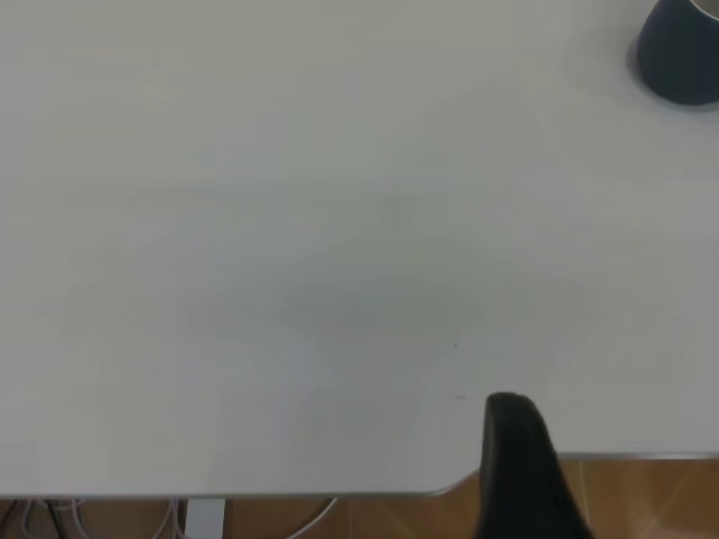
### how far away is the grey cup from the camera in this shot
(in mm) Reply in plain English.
From the lens, the grey cup is about 521 mm away.

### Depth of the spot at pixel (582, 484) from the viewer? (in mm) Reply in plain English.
The camera sees the spot at pixel (582, 484) at a depth of 1409 mm.

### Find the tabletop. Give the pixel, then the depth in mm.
(282, 249), 518 mm

